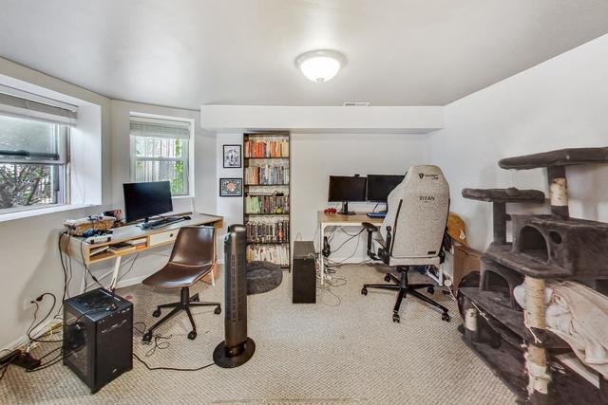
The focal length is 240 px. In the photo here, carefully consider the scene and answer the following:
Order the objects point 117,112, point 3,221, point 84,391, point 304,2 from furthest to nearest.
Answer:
point 117,112, point 3,221, point 84,391, point 304,2

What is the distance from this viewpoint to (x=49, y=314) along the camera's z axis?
2.06 m

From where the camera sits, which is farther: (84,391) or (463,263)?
(463,263)

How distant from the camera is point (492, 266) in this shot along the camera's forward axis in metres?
1.68

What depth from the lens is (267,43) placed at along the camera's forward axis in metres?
1.56

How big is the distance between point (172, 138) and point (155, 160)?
1.23 feet

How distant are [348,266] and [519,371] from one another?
2022 mm

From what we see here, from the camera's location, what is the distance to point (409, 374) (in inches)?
62.8

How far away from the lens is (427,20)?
1.33 m

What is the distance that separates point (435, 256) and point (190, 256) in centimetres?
240

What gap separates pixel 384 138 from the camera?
3396 mm

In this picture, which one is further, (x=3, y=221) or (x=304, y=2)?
(x=3, y=221)

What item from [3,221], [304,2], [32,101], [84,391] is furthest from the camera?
[32,101]

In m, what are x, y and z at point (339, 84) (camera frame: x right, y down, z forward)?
(0.34, -1.14, 2.27)

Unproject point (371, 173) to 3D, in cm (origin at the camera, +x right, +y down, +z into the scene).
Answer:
(99, -43, 342)

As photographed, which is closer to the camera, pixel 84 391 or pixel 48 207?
pixel 84 391

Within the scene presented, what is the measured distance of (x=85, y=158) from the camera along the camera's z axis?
8.36 ft

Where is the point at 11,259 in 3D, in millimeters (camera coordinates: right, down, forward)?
(-2206, 430, 1777)

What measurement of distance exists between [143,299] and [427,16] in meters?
3.38

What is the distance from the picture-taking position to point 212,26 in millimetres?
1388

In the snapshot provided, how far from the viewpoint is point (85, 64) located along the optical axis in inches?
73.2

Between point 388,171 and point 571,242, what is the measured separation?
7.56 ft

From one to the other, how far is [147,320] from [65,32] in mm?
2244
